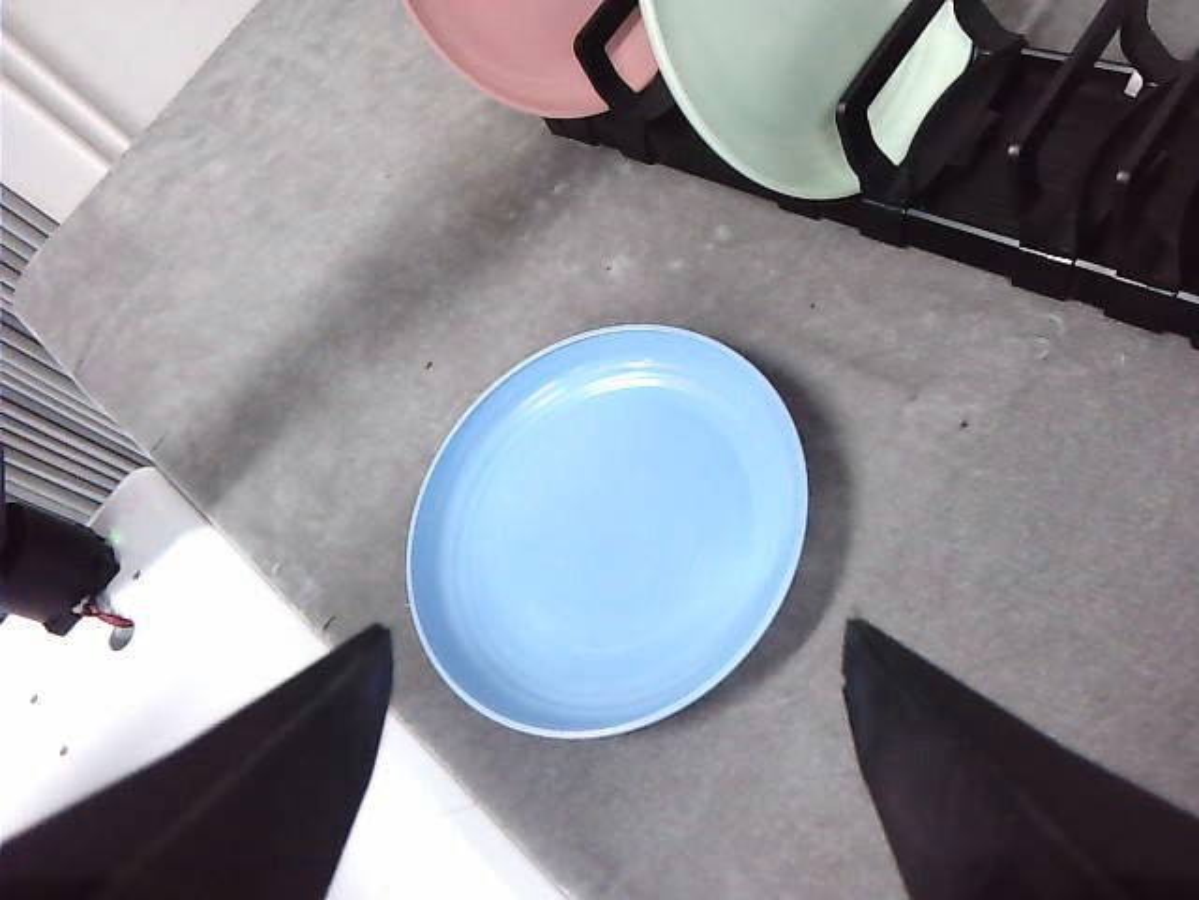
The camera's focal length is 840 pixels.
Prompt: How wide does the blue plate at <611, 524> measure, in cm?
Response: 20 cm.

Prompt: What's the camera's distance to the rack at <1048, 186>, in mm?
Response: 360 mm.

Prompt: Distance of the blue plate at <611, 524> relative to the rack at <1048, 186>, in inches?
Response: 9 in.

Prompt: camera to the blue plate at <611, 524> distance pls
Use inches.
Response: 16 in.

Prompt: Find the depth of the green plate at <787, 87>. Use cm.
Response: 39 cm.

